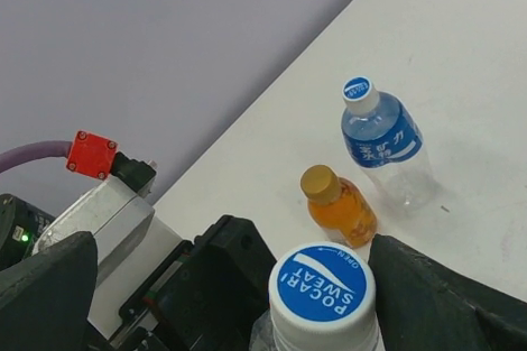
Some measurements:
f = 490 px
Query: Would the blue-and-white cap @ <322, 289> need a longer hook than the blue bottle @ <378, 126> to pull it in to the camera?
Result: no
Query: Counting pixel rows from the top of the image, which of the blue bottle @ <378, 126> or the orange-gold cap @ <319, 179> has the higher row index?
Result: the orange-gold cap
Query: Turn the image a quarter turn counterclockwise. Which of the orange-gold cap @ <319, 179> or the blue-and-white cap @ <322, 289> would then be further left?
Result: the orange-gold cap
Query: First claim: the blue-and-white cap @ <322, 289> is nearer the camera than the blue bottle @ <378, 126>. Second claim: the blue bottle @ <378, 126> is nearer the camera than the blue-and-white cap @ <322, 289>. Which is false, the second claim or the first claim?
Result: the second claim
